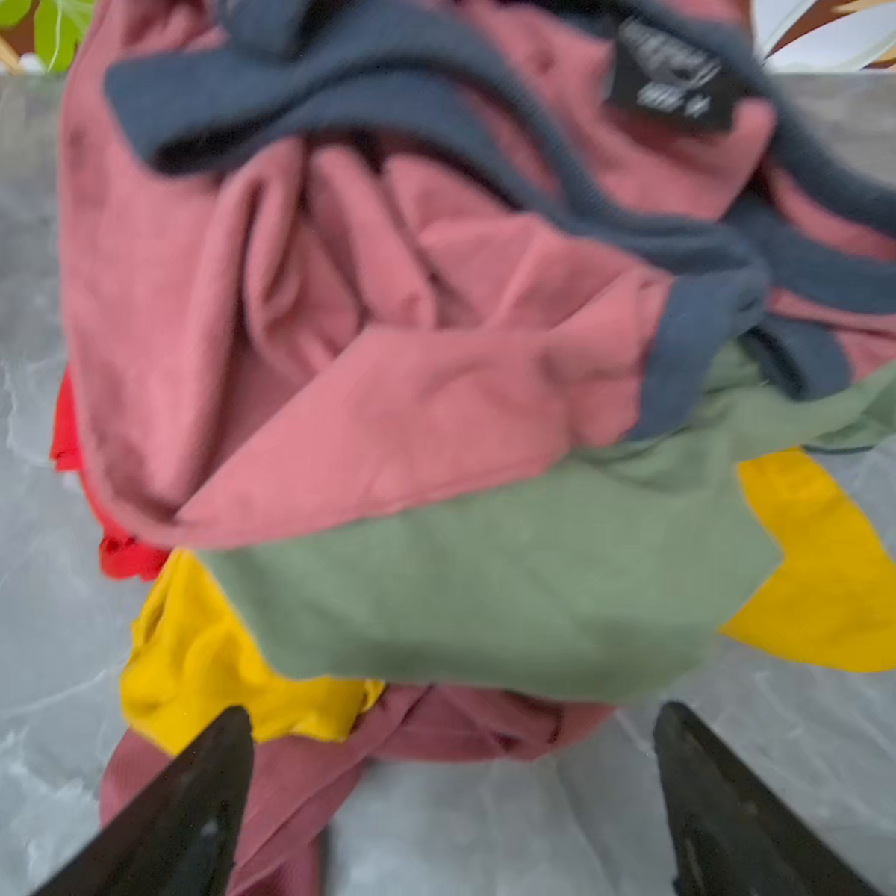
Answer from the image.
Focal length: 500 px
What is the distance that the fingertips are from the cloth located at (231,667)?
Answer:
About 0.110m.
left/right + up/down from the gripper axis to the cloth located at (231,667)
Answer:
Left by 0.073m, down by 0.054m.
